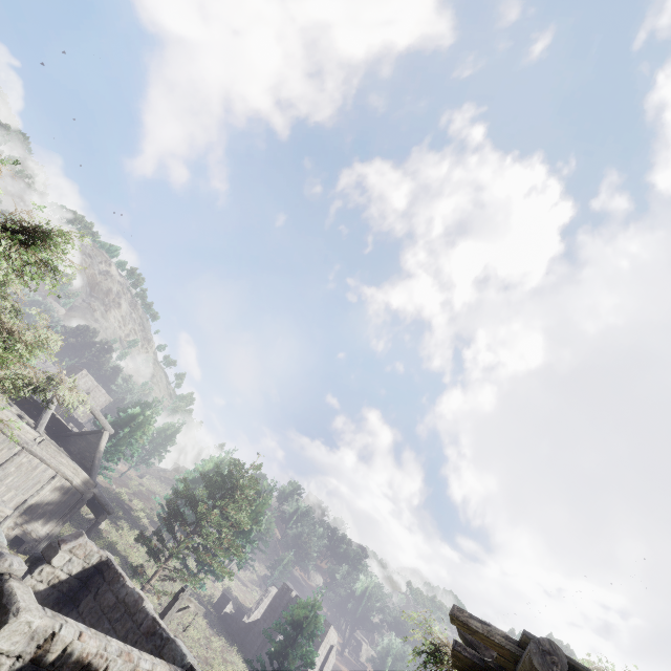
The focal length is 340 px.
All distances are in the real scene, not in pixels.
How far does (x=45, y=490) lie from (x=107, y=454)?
11907 millimetres

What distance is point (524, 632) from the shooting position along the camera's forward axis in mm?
3377

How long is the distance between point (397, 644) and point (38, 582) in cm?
6027

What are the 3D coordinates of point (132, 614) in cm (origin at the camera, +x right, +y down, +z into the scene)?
(-554, 763, 916)

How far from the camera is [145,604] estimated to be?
30.6 feet

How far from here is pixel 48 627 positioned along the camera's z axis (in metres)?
4.71

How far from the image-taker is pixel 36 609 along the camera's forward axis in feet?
15.2

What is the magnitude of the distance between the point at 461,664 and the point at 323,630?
2300 centimetres

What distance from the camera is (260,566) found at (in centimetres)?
7262

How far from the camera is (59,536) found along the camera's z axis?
21.3 metres

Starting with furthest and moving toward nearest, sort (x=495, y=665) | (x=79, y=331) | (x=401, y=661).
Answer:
1. (x=79, y=331)
2. (x=401, y=661)
3. (x=495, y=665)

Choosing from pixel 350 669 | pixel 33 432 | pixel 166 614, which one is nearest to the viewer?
pixel 166 614

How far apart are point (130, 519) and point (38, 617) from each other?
4244 cm

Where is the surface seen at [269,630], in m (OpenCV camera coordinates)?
(-6.07, 27.33, 31.06)

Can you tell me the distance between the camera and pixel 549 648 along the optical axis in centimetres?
310

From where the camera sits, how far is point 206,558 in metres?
20.3

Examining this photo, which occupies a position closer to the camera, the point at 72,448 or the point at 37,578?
the point at 37,578

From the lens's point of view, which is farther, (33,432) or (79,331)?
(79,331)

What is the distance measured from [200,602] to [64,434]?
66.9 ft

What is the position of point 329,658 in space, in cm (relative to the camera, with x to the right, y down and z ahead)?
(-57, 3181, 3300)

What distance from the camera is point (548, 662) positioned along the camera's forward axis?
303cm

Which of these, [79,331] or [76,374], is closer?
[76,374]

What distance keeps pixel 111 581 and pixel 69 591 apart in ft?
3.93
